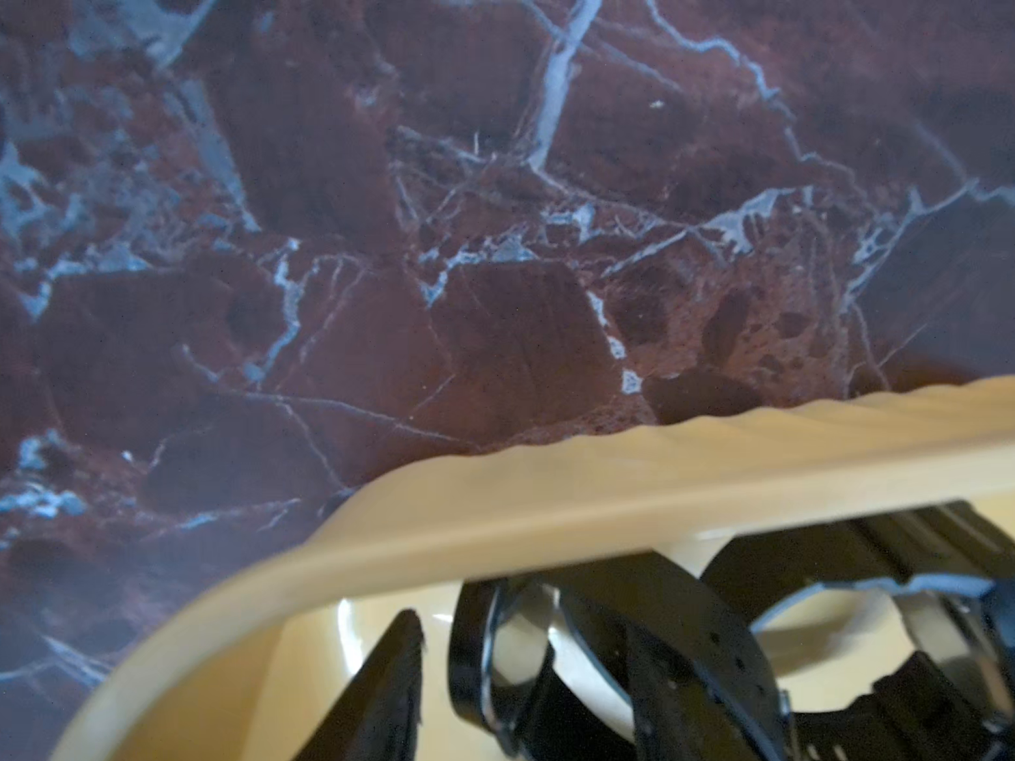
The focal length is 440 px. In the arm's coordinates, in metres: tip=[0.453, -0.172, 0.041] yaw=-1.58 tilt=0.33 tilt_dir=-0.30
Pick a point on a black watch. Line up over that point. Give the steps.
Black watch: at (489, 662)
Where the gripper would land: (530, 636)
Gap right in the image: about -0.009 m
Gap up in the image: about 0.003 m
Image right, in the arm's axes = (cos(yaw), sin(yaw)) = (cos(-1.58), sin(-1.58)) = (-0.009, -1.000)
Image up, in the arm's axes = (-sin(yaw), cos(yaw)) = (1.000, -0.009)
Move = gap right * image right + gap up * image up = -0.009 * (-0.009, -1.000) + 0.003 * (1.000, -0.009) = (0.003, 0.009) m
Goal = tip + move = (0.453, -0.172) + (0.003, 0.009) = (0.456, -0.163) m
Distance to move = sqrt(0.003^2 + 0.009^2) = 0.009 m
Lined up before moving (within 0.02 m)? 0.009 < 0.02, so yes
